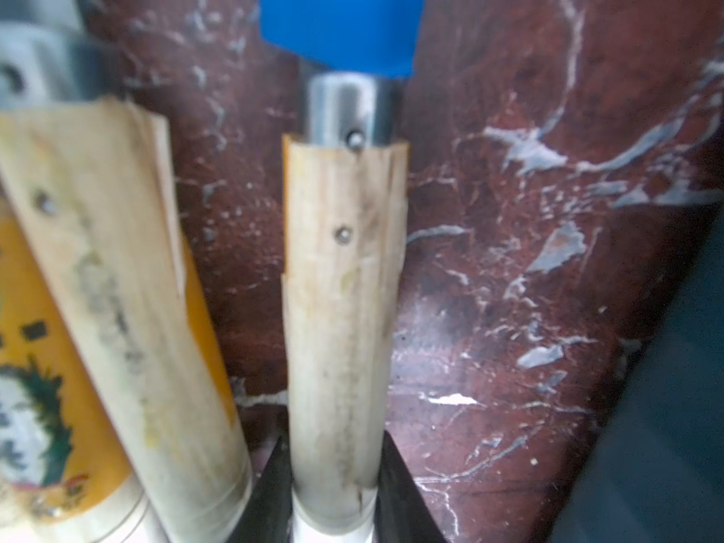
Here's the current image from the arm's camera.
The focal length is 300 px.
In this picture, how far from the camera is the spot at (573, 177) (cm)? 7.1 cm
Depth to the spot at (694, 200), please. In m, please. 0.078 m
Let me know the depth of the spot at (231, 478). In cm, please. 6.8 cm
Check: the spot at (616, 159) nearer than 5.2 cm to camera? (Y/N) N
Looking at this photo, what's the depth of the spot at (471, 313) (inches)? 3.3 in
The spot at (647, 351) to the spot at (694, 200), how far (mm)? 36 mm
